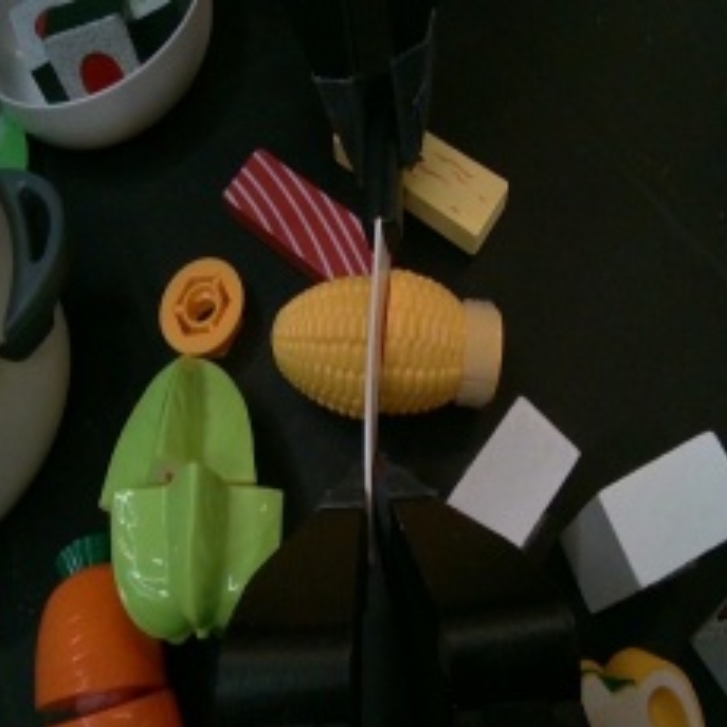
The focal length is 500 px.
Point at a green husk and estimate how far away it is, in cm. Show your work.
Position in the image: (173, 525)
Edges: (108, 514), (254, 485)
Size in pixels = √((254 - 108)² + (514 - 485)²) = 149 px
Real size ≈ 4.0 cm
Depth = focal length · real size / size in pixels = 500 · 4.0 / 149 = 13.4 cm
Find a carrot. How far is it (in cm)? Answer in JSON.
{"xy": [90, 684], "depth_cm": 13.4}
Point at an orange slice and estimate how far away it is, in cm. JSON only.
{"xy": [211, 309], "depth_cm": 20.3}
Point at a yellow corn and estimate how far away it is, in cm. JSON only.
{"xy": [430, 344], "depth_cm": 15.8}
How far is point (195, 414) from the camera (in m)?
0.156
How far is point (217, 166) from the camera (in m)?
0.233
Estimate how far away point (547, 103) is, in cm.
22.8
